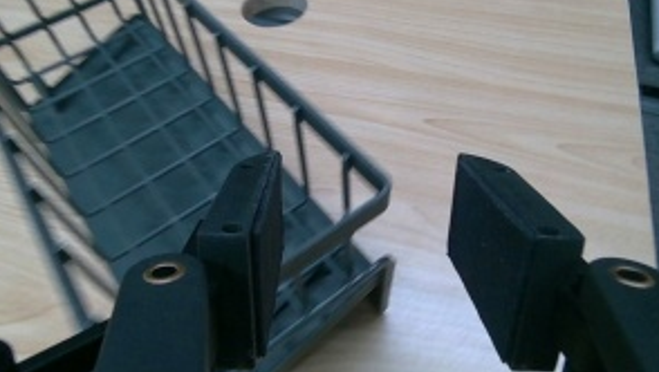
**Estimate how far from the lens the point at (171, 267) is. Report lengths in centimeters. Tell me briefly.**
It's 7.2 cm away.

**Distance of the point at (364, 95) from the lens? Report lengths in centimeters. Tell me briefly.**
About 30.5 cm from the camera.

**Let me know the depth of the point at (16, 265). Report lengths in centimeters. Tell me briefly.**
The camera is 25.1 cm from the point at (16, 265).

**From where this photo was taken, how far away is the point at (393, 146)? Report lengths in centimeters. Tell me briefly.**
I'd estimate 28.0 cm.

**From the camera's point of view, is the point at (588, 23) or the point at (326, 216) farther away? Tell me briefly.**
My answer is the point at (588, 23).

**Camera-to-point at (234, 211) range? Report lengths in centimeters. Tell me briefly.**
The depth is 8.1 cm.

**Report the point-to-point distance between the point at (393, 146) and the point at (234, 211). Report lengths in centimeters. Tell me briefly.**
Just about 20.8 cm.

